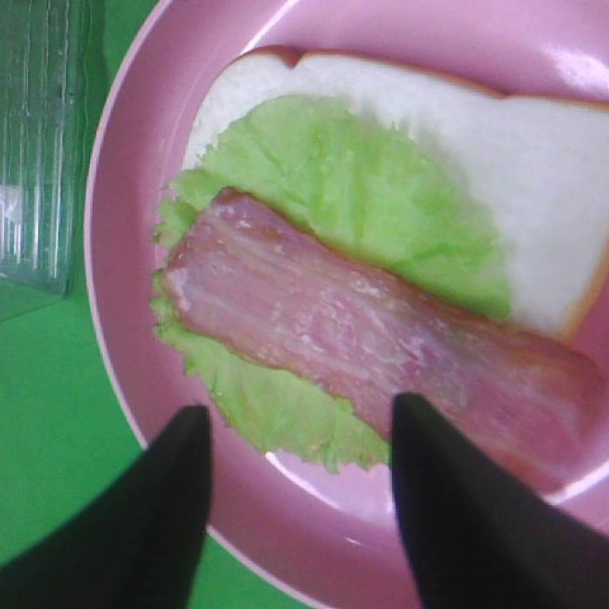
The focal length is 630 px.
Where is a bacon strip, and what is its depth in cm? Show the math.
Pixel: (251, 282)
Edges: (174, 249), (582, 443)
Size in the image = √((582 − 174)² + (443 − 249)²) = 452 px
Actual size ≈ 13.0 cm
Depth = focal length × actual size / size in the image = 630 × 13.0 / 452 = 18.1 cm
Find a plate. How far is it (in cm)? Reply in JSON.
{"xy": [316, 532], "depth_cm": 21.1}
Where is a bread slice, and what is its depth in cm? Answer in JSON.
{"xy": [556, 165], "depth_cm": 15.2}
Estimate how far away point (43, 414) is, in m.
0.298
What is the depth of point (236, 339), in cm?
20.3
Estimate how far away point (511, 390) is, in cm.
16.2
